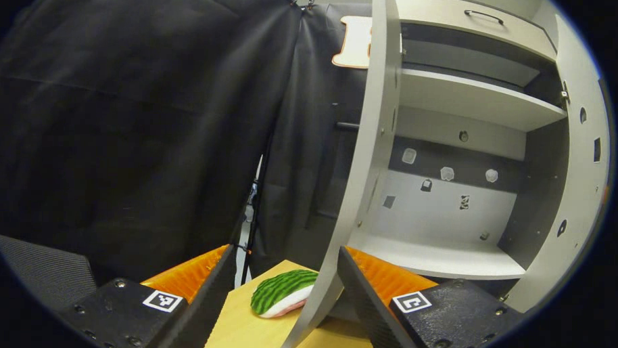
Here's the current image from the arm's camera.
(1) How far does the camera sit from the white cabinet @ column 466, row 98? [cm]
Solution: Approximately 39.5 centimetres
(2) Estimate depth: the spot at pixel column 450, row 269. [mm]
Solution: Approximately 346 millimetres
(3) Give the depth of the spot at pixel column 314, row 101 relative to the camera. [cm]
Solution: Approximately 77.0 centimetres
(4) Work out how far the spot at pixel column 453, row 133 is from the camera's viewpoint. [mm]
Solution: Approximately 537 millimetres
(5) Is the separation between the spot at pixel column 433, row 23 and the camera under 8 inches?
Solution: No
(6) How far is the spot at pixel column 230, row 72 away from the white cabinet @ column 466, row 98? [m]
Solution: Approximately 0.651 metres
